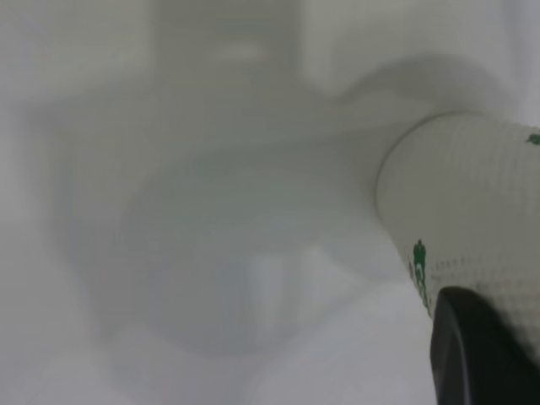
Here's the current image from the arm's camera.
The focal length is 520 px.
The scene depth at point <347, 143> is 21.0 centimetres.
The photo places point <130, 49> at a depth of 18.6 centimetres.
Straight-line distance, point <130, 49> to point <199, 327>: 12.1 centimetres.
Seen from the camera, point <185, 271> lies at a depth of 22.1 centimetres.
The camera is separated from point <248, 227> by 21.8 centimetres.
